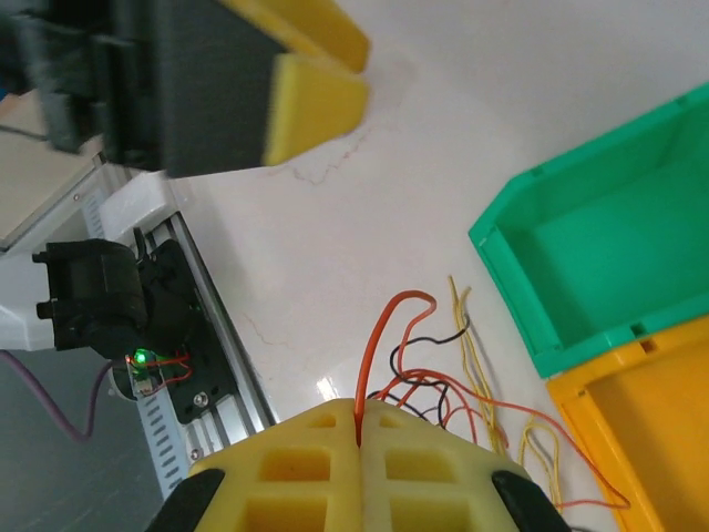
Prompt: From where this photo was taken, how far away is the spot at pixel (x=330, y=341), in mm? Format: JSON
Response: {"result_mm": 390}

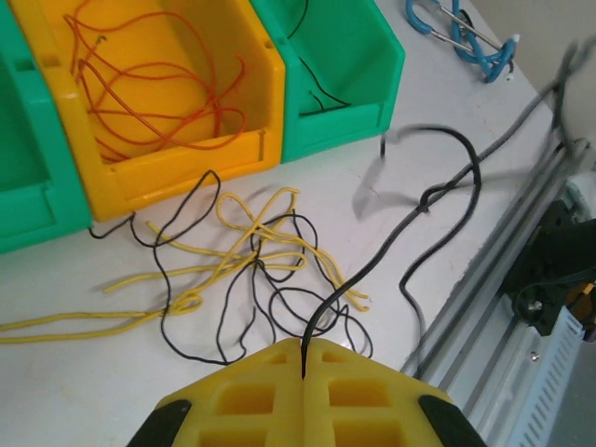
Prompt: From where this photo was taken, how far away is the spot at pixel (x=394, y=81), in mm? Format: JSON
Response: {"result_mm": 292}

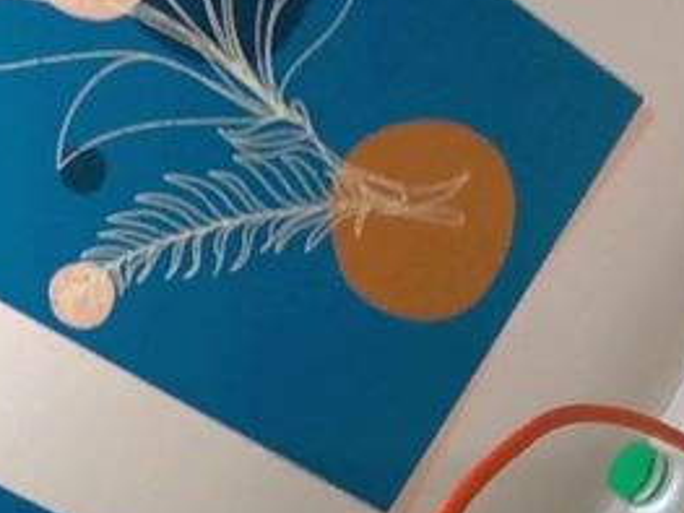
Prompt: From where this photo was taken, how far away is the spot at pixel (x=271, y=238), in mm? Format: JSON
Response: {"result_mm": 806}

